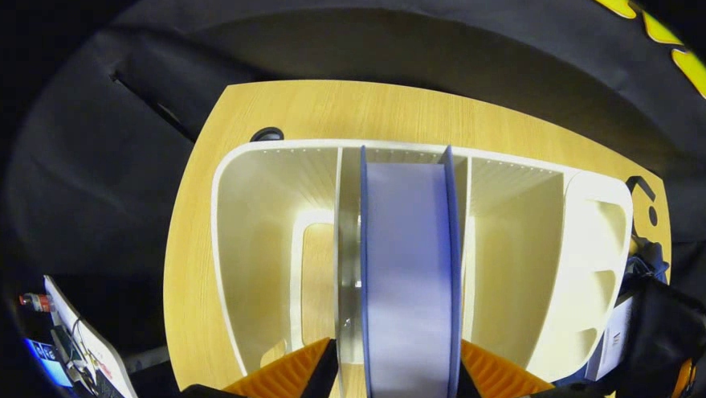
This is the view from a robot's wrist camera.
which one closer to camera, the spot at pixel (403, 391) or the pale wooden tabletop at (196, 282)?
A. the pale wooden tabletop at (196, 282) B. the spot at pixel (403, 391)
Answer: B
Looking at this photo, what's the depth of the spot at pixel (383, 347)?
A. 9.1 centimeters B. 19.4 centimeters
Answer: A
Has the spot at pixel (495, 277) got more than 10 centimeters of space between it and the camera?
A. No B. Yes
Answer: B
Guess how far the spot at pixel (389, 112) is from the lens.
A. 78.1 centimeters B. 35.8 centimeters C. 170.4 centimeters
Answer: B
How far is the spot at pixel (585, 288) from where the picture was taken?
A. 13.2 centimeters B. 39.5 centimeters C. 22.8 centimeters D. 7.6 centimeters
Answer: A
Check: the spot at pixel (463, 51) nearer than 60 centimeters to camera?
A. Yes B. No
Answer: A
